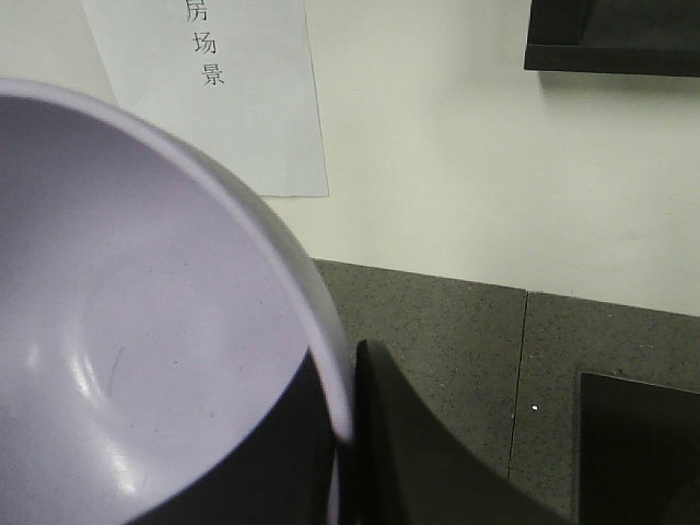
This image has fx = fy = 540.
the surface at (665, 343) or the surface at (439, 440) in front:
the surface at (439, 440)
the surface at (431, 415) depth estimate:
8.7 cm
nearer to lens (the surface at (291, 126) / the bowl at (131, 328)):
the bowl at (131, 328)
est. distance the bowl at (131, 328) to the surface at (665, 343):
56.9 cm
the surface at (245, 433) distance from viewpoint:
15.1 cm
